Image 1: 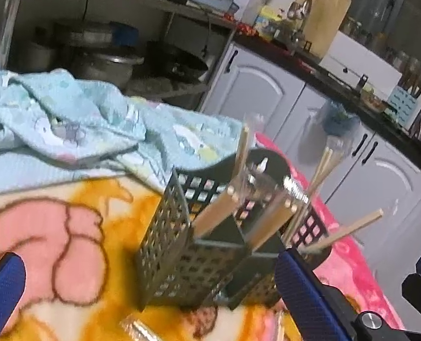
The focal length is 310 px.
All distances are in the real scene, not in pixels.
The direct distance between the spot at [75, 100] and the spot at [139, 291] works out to 31.0 cm.
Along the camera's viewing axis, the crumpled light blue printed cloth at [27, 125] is 34.8 cm out.
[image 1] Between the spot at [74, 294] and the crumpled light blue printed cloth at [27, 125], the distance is 23.5 cm.
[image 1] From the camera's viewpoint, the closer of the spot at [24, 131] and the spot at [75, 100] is the spot at [24, 131].
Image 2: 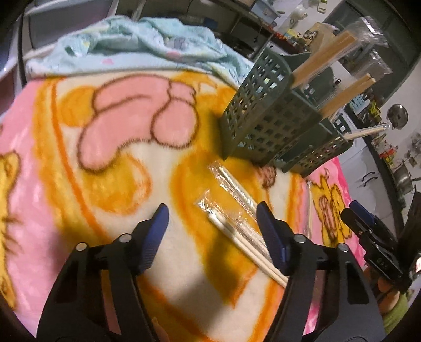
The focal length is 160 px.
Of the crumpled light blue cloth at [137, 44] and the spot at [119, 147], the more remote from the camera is the crumpled light blue cloth at [137, 44].
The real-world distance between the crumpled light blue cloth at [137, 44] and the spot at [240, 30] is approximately 141.4 cm.
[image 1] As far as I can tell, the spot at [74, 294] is 24.6 cm from the camera.
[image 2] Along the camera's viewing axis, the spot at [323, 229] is 21.4 cm out.
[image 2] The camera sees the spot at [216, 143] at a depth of 19.3 cm.
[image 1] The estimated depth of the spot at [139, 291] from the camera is 28.5 cm.
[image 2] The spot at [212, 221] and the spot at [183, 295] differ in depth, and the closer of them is the spot at [183, 295].
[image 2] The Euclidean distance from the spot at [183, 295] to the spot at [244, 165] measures 15.7 cm.
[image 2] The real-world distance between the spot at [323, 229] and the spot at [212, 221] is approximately 21.4 cm.
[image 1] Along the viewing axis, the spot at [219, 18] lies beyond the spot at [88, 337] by 97.8 cm.
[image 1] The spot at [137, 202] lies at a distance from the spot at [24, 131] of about 17.4 cm.
